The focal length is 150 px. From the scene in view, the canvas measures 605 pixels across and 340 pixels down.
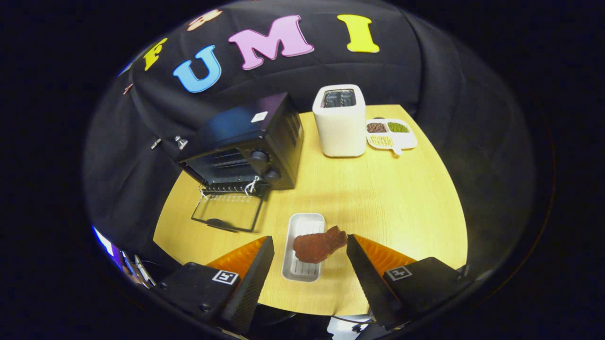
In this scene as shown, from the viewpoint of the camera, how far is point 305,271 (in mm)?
237

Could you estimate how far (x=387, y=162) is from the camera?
0.351m

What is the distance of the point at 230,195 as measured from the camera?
1.407 feet

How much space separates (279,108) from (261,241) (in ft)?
1.023

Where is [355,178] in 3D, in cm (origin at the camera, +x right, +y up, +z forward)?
(11.3, -0.5, 35.3)

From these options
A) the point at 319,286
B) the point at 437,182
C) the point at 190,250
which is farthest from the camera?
the point at 190,250

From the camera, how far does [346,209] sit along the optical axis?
0.310m

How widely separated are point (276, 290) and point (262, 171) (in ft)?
0.972

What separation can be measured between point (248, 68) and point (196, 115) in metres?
0.480

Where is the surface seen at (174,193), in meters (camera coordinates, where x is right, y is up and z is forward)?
(-0.674, -0.099, 0.567)

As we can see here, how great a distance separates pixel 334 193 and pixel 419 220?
7.90 inches

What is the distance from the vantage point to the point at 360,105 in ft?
0.975

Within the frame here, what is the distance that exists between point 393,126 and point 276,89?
576mm

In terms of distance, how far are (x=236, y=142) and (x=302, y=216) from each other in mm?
210

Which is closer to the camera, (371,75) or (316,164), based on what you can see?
(316,164)

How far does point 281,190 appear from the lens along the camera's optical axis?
1.288 feet

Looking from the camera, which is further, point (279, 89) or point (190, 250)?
point (279, 89)

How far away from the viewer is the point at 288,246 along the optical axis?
0.264 metres

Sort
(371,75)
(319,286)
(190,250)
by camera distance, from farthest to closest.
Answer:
(371,75) → (190,250) → (319,286)

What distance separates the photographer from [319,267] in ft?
0.753

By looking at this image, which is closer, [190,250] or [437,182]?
[437,182]

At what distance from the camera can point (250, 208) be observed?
37.7cm

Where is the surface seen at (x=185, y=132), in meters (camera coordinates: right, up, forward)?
(-0.845, 0.347, 0.787)
